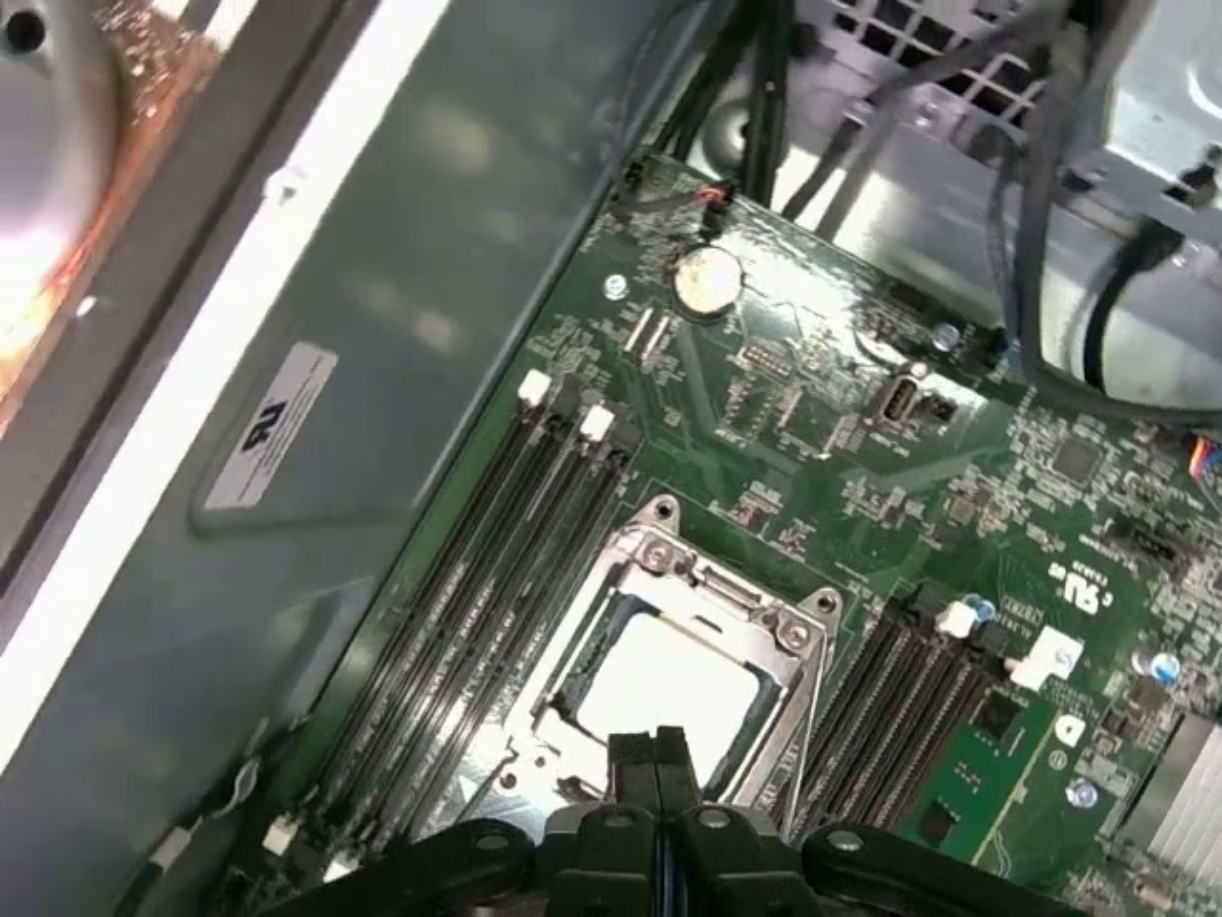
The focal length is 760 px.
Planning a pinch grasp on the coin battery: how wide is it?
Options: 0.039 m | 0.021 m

0.021 m

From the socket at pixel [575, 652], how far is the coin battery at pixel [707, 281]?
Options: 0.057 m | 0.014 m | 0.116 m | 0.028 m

0.116 m

